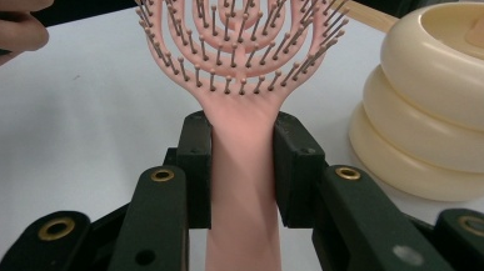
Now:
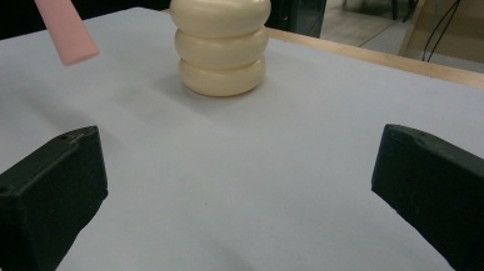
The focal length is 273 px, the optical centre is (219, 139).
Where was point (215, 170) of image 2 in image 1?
out of view
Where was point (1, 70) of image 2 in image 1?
[106, 64]
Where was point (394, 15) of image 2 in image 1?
out of view
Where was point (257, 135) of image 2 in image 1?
out of view
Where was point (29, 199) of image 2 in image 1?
on the gripper
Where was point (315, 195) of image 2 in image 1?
out of view
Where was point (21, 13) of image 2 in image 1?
out of view
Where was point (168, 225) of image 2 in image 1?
out of view
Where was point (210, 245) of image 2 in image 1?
out of view
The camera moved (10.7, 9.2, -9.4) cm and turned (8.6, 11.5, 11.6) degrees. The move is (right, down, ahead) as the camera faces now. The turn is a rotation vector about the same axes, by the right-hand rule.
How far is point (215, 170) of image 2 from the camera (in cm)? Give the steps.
Match in image 1: out of view, so can't triangulate
Depth by eye: about 21.6 cm
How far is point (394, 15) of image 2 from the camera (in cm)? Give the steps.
Match in image 1: out of view, so can't triangulate
Depth by eye: about 281.4 cm
